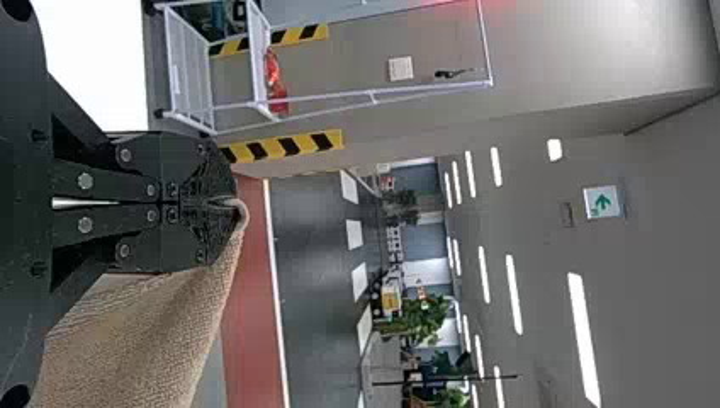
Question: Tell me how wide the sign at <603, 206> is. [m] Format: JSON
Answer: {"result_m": 0.22}

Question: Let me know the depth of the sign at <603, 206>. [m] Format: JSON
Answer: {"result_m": 2.66}

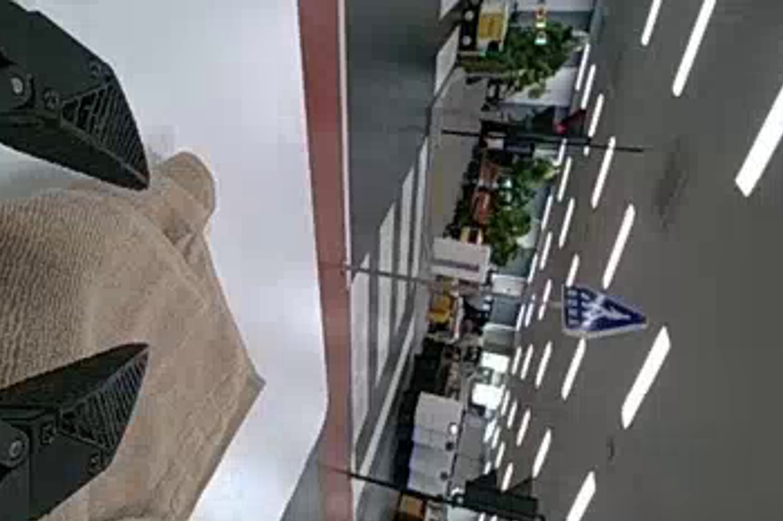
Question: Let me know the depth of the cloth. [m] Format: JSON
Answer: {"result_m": 0.25}

